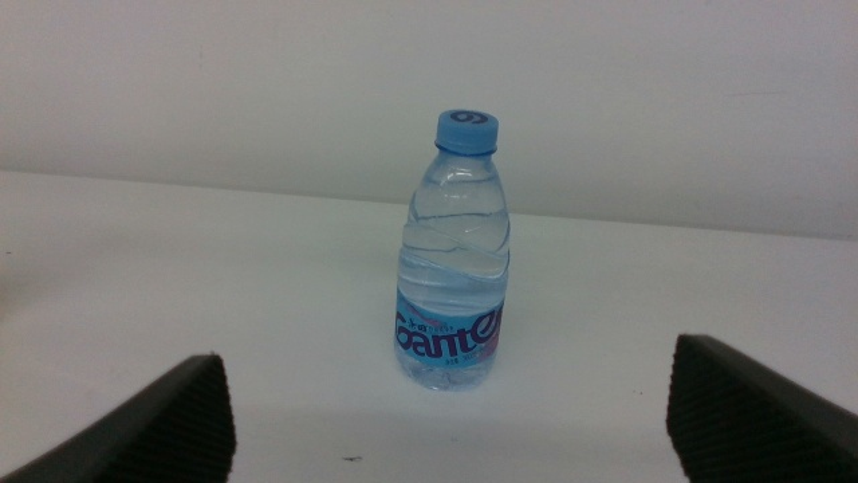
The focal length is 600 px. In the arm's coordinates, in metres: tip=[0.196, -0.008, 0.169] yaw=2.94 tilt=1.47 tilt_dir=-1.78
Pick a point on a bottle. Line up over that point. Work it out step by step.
Bottle: at (453, 254)
Going straight down, the gripper lands: below the picture
Error right in the picture ≈ 0.014 m
Error up in the picture ≈ 0.202 m
Picture right, in the arm's axes = (cos(yaw), sin(yaw)) = (cos(2.94), sin(2.94)) = (-0.980, 0.200)
Picture up, in the arm's axes = (-sin(yaw), cos(yaw)) = (-0.200, -0.980)
Move = error right * picture right + error up * picture up = 0.014 * (-0.980, 0.200) + 0.202 * (-0.200, -0.980) = (-0.054, -0.195) m
Goal = tip + move = (0.196, -0.008) + (-0.054, -0.195) = (0.142, -0.203) m
Length of the move = sqrt((-0.054)^2 + (-0.195)^2) = 0.202 m
Lined up already (within 0.02 m)? 0.202 >= 0.02, so no
